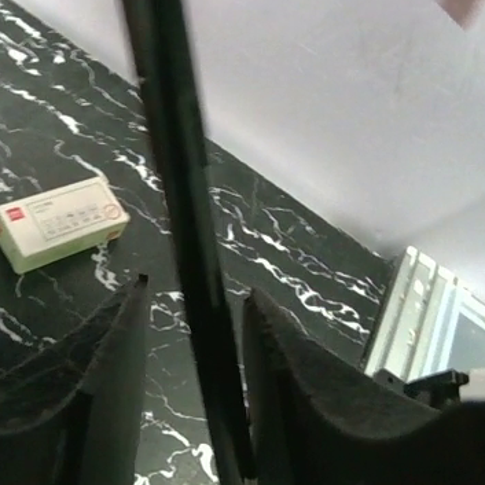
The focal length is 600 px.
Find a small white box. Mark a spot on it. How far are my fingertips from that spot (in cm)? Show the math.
Where the fingertips would meet: pixel (191, 295), depth ≈ 14.9 cm
Small white box: pixel (68, 219), depth ≈ 54.7 cm
Forward = object depth − fingertip depth = 54.7 − 14.9 = 39.8 cm
Right of the fingertips ≈ -12.0 cm
Down from the fingertips ≈ -2.2 cm
Straight-line distance = √(forward² + right² + down²) = √(39.8² + (-12.0)² + (-2.2)²) = 41.6 cm
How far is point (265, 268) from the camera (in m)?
0.652
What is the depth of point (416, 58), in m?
0.588
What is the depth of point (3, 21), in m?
0.710
